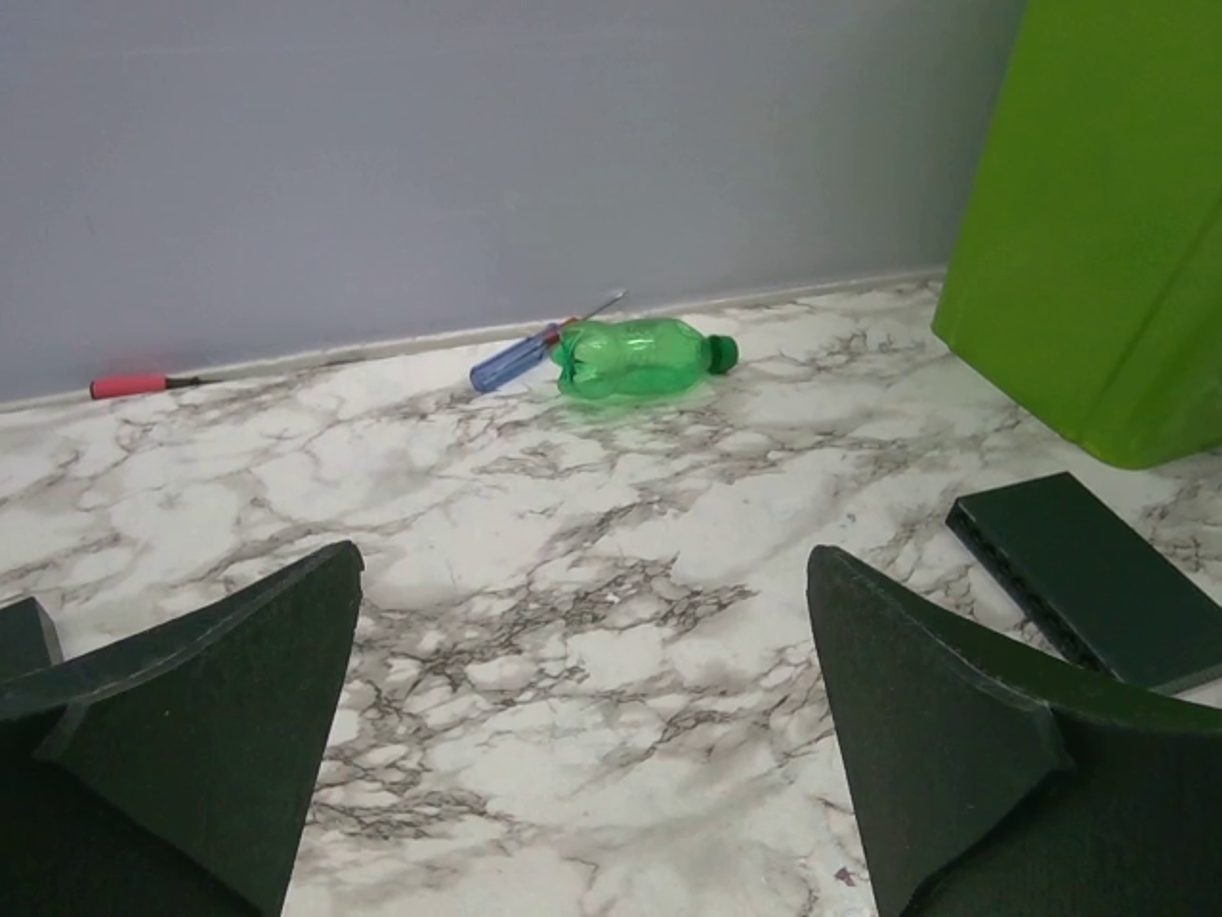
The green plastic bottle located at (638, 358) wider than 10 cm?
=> no
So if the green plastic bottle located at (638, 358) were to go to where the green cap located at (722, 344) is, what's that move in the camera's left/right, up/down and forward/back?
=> right 7.3 cm, up 1.9 cm and forward 5.0 cm
